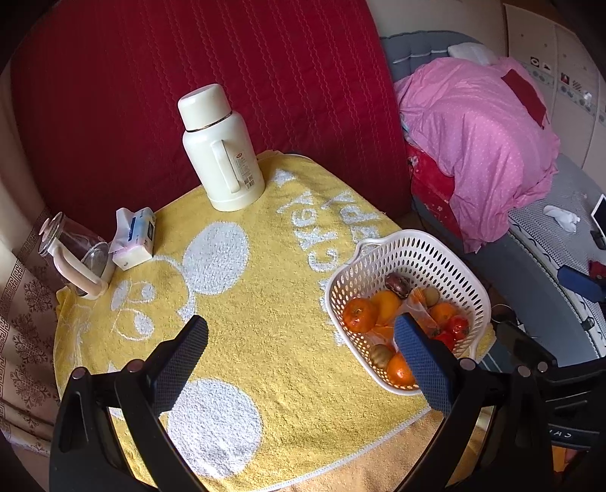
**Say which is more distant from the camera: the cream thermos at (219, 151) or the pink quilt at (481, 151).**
pink quilt

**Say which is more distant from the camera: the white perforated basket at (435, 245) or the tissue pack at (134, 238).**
tissue pack

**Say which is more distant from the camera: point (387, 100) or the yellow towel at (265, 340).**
point (387, 100)

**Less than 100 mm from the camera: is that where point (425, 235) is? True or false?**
False.

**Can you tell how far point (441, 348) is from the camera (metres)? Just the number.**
0.077

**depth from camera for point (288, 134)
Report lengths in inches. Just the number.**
34.7

